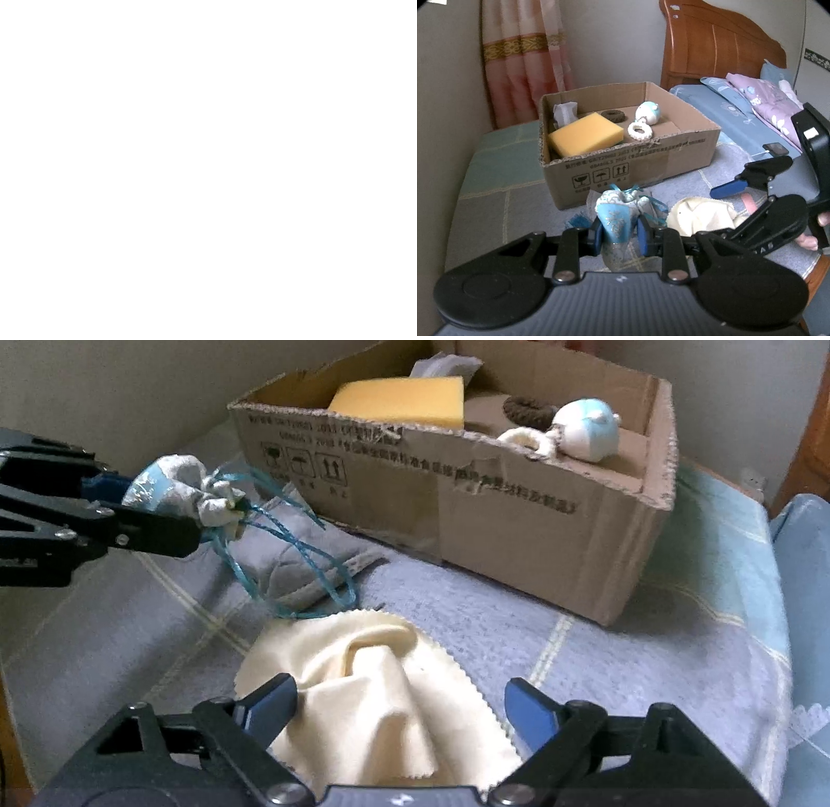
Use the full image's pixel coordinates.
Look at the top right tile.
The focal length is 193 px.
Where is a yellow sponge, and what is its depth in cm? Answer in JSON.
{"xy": [586, 135], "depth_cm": 27.8}
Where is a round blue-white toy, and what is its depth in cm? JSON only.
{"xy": [648, 113], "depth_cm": 34.1}
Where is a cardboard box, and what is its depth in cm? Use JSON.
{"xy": [649, 160], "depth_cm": 23.8}
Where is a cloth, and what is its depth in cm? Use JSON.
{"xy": [698, 215], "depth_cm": 20.8}
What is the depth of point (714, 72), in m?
1.070
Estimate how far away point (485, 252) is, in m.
0.180
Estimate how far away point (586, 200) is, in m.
0.241
